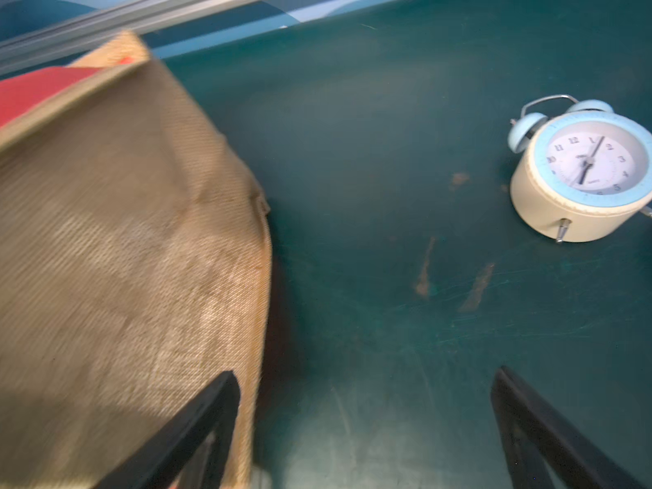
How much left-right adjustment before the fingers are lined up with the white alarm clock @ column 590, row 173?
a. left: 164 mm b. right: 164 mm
b. right: 164 mm
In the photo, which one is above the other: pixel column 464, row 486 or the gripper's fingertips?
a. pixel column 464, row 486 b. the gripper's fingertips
b. the gripper's fingertips
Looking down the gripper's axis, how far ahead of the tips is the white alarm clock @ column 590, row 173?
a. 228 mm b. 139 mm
b. 139 mm
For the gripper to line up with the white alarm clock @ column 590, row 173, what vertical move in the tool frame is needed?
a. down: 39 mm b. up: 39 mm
b. up: 39 mm
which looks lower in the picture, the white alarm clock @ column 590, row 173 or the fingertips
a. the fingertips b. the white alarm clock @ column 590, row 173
a. the fingertips
